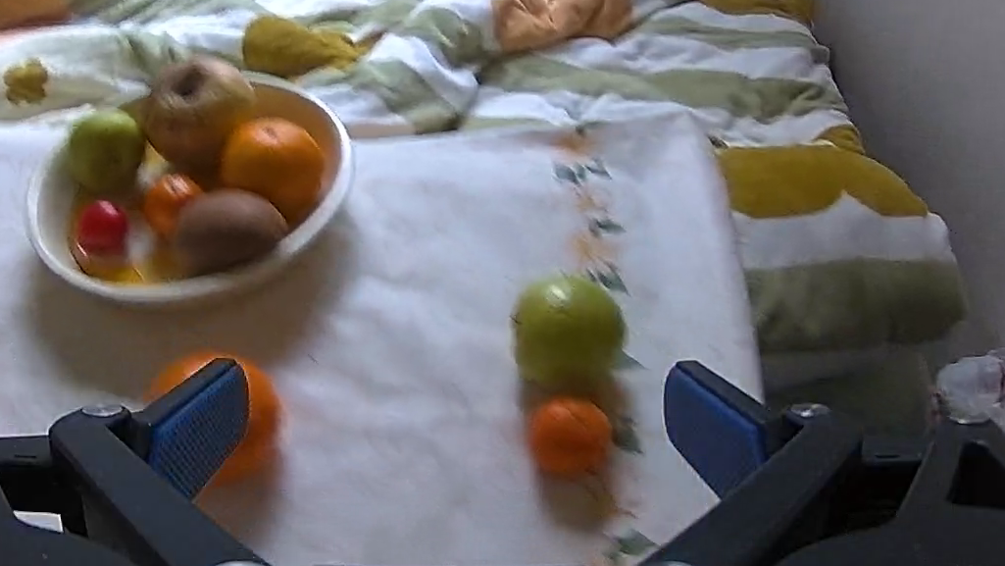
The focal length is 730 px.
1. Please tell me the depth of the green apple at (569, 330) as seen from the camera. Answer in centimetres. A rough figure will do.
~32 cm
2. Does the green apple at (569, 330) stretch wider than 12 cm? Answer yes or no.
no
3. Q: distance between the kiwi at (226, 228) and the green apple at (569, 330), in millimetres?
~172 mm
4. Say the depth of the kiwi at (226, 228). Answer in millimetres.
~351 mm
